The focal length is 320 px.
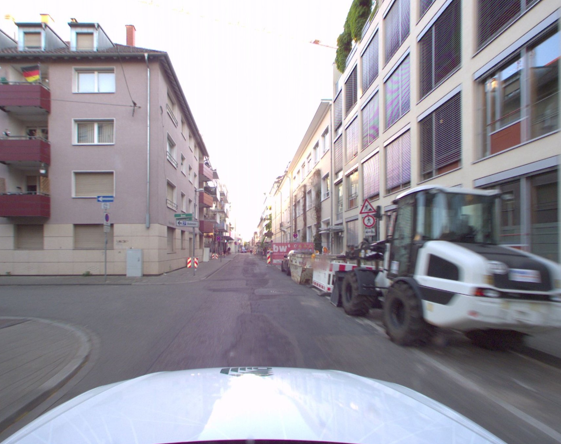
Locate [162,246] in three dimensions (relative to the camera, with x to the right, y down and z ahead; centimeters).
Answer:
(-654, 130, 1688)

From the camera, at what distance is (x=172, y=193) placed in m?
20.4

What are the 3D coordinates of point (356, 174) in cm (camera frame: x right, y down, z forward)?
(477, -296, 2146)

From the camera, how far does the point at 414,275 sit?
17.0 ft

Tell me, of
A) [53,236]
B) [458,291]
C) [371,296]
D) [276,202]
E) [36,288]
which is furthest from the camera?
[276,202]

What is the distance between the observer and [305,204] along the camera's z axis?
37720 mm

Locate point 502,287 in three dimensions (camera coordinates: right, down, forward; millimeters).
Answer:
(2714, 813, 4251)

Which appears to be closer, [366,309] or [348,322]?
[348,322]

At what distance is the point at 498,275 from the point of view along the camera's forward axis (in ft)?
14.1

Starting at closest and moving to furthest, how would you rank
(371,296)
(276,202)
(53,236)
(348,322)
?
(348,322)
(371,296)
(53,236)
(276,202)

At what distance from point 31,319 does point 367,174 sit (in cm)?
1720

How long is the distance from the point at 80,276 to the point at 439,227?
55.3 ft

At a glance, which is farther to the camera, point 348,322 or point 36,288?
point 36,288

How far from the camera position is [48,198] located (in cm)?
1536

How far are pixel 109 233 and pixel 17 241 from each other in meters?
4.98

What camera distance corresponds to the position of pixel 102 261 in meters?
15.7

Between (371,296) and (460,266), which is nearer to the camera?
(460,266)

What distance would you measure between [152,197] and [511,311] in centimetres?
1557

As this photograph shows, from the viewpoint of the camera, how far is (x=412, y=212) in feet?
18.1

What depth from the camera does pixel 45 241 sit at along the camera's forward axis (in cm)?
1537

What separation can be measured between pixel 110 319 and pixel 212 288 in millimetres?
5063

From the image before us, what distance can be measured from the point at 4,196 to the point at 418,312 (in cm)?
1885

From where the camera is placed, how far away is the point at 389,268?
20.3ft
